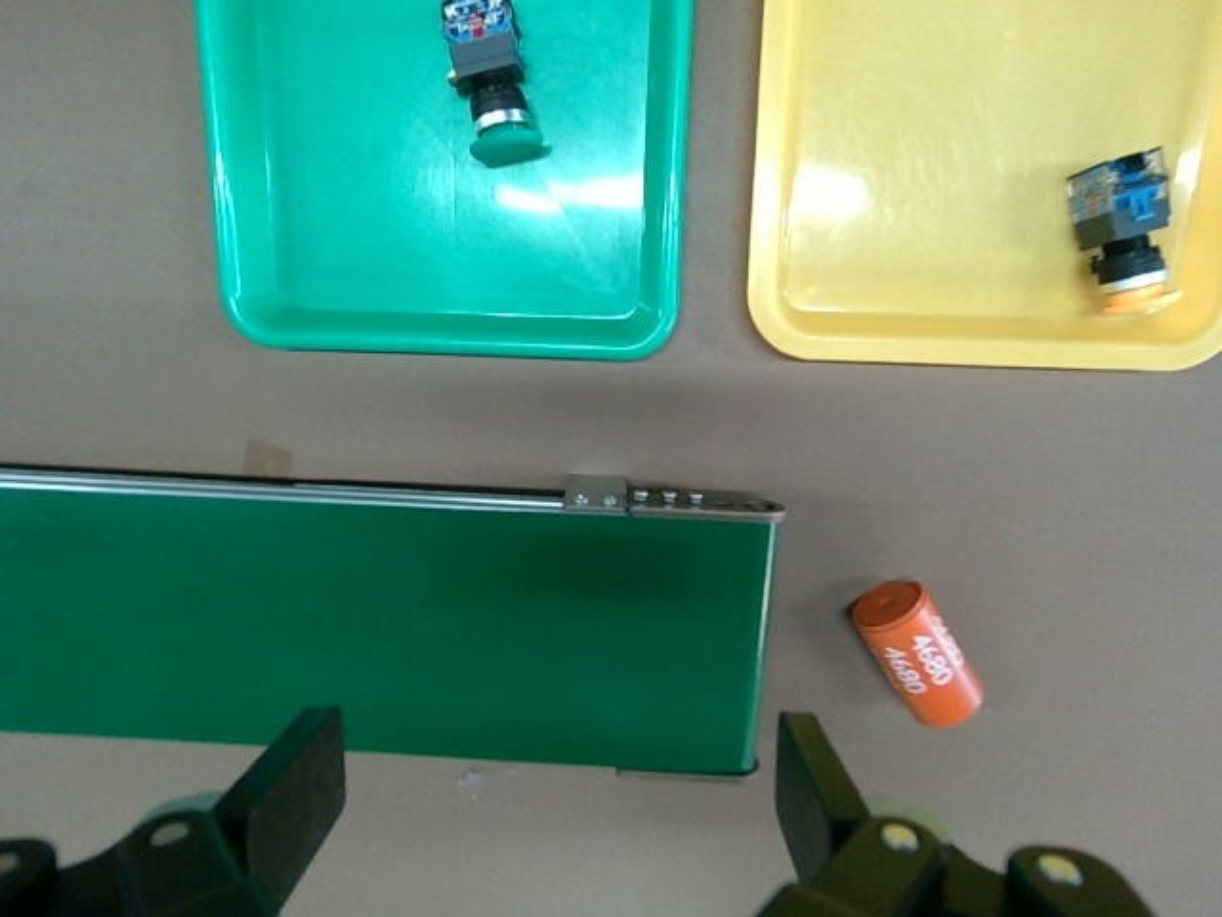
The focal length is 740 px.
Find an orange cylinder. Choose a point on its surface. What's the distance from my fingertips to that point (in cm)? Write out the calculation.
Where the fingertips would meet: pixel (567, 731), depth ≈ 16.4 cm
Orange cylinder: pixel (898, 619), depth ≈ 42.4 cm
Ahead = object depth − fingertip depth = 42.4 − 16.4 = 26.0 cm
Right of the fingertips ≈ 17.3 cm
Down from the fingertips ≈ 3.1 cm
Straight-line distance = √(ahead² + right² + down²) = √(26.0² + 17.3² + 3.1²) = 31.4 cm
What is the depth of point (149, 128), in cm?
41.0
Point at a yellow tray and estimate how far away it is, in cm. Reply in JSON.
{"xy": [927, 128], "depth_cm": 39.3}
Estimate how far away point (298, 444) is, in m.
0.45
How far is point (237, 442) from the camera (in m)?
0.45
